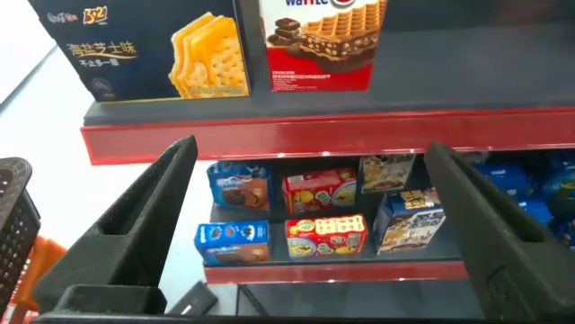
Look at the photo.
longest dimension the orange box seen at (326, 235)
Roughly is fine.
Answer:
6 inches
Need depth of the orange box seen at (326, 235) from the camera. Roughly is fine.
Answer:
21 inches
